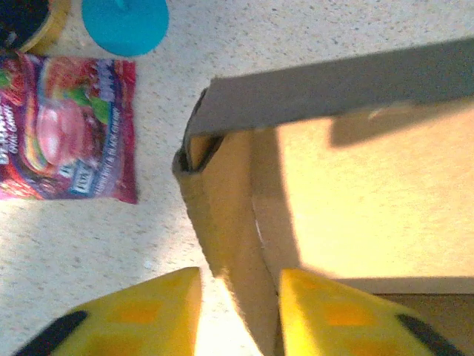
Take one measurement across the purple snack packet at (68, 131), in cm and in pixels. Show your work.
Actual span: about 11.5 cm
Edges: (68, 57), (68, 198)
Span in the image = 198 - 57 = 141 px
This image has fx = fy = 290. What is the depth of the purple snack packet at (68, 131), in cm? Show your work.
Depth = focal length * actual span / span in the image = 290 * 11.5 / 141 = 23.7 cm
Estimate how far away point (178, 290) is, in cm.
7.4
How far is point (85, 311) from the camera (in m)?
0.064
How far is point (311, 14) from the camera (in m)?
0.289
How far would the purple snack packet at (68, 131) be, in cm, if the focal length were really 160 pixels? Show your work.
Depth = focal length * actual span / span in the image = 160 * 11.5 / 141 = 13.0 cm
